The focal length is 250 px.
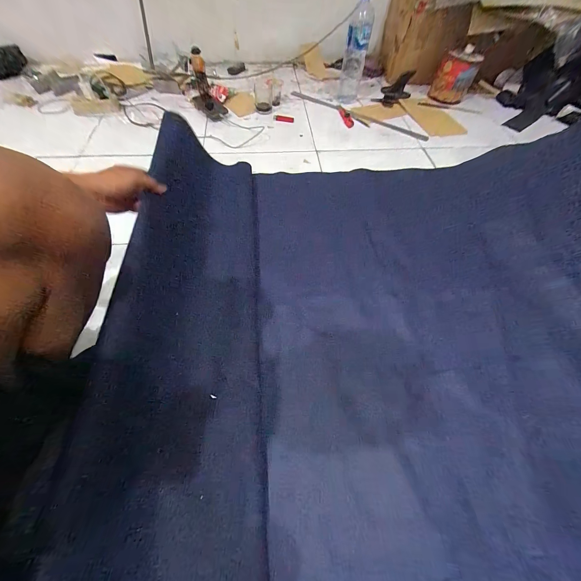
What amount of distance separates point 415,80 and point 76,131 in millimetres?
1469

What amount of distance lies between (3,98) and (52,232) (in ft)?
4.641

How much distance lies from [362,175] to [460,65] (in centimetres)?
75.7

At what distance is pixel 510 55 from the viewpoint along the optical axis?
3.286ft

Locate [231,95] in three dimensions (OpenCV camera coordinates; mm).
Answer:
(-254, -834, 1049)

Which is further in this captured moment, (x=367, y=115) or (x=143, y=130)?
(x=367, y=115)

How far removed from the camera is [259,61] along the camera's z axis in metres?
1.214

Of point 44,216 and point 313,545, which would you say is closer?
point 44,216

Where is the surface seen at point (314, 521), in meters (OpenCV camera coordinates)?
(0.039, 0.367, 0.391)

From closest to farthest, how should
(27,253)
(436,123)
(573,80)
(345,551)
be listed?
(27,253), (345,551), (436,123), (573,80)

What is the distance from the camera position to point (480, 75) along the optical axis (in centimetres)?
108.3

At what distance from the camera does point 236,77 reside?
1.097 m

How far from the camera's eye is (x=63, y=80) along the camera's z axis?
103.5 centimetres

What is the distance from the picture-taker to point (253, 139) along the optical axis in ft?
2.957

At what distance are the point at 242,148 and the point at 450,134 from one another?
77.5 centimetres

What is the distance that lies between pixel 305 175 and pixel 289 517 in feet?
2.772

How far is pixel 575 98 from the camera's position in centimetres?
108.8

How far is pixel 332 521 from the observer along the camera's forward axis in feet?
1.294

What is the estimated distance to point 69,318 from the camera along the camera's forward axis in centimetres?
27.2

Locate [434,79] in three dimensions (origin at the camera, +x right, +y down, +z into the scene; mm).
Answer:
(638, -936, 1088)

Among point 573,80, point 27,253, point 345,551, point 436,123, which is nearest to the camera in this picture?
point 27,253

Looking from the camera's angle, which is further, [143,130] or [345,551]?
[143,130]

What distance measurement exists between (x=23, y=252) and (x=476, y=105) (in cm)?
151.9
